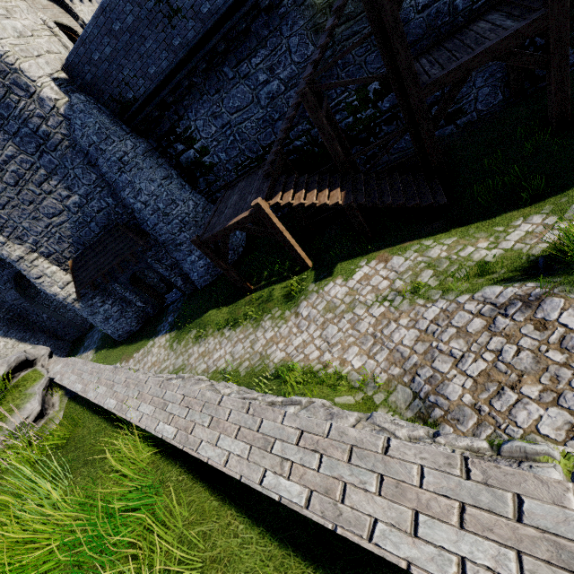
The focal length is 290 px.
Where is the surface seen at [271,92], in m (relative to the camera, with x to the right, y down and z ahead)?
(-0.62, -7.69, 11.36)

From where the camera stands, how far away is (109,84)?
11.5 meters

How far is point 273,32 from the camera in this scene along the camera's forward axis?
32.8 feet

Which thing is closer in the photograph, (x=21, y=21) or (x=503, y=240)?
(x=503, y=240)

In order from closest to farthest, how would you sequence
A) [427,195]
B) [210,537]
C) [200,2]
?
[210,537] < [427,195] < [200,2]

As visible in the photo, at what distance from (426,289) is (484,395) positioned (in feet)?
9.67

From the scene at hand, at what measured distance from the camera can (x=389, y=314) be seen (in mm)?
7363

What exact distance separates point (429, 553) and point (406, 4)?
13141 mm

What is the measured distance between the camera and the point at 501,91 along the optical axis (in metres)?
10.4

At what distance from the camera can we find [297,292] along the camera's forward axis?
1033cm

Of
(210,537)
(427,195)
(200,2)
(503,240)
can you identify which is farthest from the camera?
(200,2)

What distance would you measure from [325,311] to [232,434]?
6854 millimetres

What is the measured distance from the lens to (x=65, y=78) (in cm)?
1130

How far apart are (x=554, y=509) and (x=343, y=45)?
42.3ft

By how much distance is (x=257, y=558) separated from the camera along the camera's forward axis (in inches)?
87.7

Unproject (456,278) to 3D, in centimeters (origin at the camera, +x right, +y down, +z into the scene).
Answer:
(396, -20, 668)

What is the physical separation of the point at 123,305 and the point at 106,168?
8.82m

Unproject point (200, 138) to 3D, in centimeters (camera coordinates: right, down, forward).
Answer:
(-395, -677, 1309)

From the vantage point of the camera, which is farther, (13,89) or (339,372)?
(13,89)

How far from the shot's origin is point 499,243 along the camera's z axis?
688 centimetres

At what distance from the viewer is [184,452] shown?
3119 mm

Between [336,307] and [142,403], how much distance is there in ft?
20.8

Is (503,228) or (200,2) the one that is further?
(200,2)
